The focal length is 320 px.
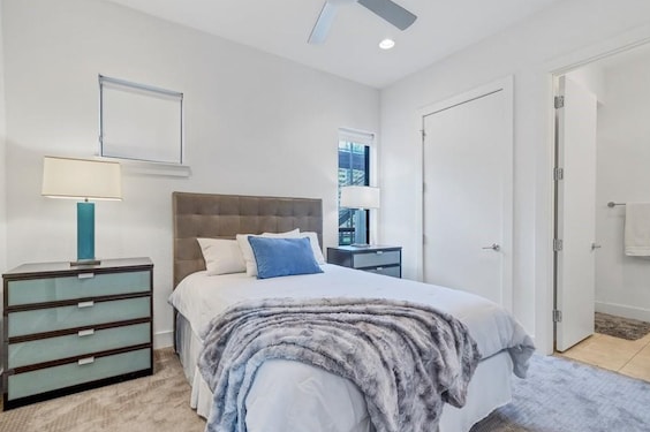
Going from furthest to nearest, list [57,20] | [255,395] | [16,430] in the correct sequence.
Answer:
[57,20]
[16,430]
[255,395]

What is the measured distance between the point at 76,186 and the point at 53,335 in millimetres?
959

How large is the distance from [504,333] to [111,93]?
332 cm

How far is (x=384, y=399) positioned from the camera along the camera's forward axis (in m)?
1.09

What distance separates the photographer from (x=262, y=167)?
131 inches

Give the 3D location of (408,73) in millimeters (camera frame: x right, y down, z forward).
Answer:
(992, -1710, 3921)

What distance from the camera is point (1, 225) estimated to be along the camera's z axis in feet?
6.81

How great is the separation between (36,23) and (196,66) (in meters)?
1.14

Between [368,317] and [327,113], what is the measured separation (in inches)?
118

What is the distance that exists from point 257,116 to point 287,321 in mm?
2542

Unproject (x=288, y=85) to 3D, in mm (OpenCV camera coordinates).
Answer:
(-411, -1436, 3549)

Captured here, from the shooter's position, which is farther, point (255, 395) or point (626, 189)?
point (626, 189)

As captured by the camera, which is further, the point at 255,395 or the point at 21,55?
the point at 21,55

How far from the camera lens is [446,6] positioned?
272 cm

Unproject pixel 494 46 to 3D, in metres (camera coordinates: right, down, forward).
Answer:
(1.60, -1.59, 3.13)

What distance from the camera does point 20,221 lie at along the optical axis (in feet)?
7.22

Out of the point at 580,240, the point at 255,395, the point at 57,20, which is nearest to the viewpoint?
the point at 255,395

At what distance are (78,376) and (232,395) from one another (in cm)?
152

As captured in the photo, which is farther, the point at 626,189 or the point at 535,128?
the point at 626,189

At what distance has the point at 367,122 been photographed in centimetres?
425

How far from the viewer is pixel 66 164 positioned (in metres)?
2.06

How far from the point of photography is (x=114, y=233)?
99.5 inches

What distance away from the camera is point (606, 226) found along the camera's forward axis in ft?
12.9
